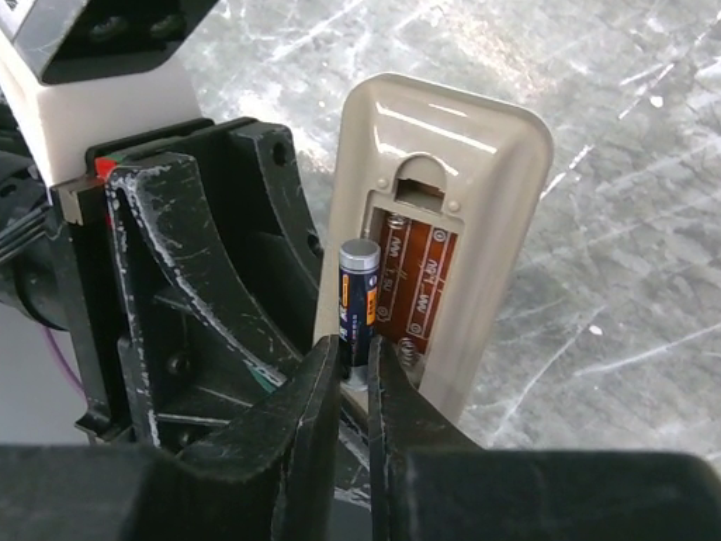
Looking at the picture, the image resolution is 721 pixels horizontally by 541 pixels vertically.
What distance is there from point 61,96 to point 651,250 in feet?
1.047

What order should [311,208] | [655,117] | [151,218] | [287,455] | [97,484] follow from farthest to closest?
[311,208]
[655,117]
[151,218]
[287,455]
[97,484]

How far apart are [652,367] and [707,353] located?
32 mm

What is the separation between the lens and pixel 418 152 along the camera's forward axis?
0.121 meters

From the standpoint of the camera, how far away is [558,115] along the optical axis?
0.336 meters

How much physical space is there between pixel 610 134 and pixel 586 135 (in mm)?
14

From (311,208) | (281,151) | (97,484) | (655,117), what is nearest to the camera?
(97,484)

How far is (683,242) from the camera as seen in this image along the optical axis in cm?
32.7

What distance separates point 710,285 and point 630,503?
0.354 meters

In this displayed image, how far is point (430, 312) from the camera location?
138mm

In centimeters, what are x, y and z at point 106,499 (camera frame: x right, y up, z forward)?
(-1.5, -1.3, 3.2)

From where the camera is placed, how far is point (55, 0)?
12.9 cm

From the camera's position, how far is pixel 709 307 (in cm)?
32.8

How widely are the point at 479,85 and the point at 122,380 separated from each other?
273 mm

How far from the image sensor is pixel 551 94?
0.336m

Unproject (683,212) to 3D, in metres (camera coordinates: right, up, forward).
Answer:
(0.194, 0.035, 0.324)

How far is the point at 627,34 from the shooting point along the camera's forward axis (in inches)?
12.59

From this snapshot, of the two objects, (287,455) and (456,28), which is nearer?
(287,455)

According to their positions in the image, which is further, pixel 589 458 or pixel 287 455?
pixel 287 455

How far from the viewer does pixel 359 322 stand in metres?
0.133

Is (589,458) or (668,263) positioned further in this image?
(668,263)

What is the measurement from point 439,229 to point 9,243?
137 mm

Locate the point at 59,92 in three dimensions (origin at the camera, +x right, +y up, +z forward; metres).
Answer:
(-0.076, 0.045, 0.142)
